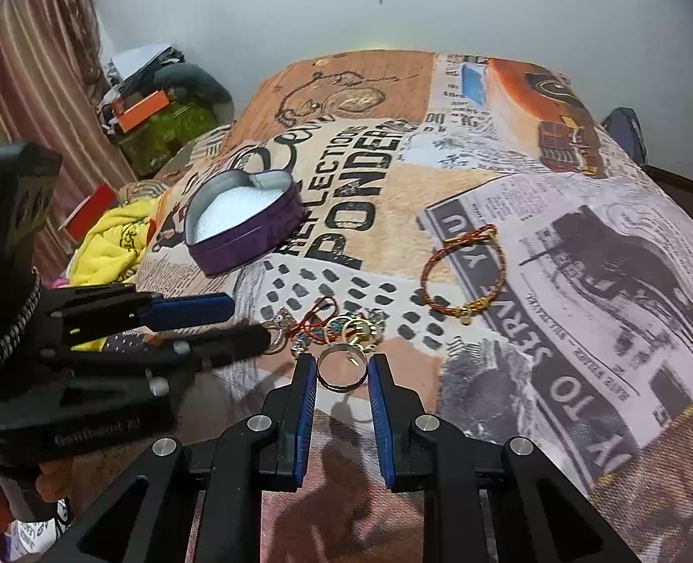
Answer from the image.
Along the camera's viewing axis, pixel (282, 469) is 6.5 cm out.
Seen from the camera, pixel (580, 204) lies further off than pixel (189, 345) by about 7.5 cm.
Pixel (388, 280) lies at roughly 20.2 cm from the camera.
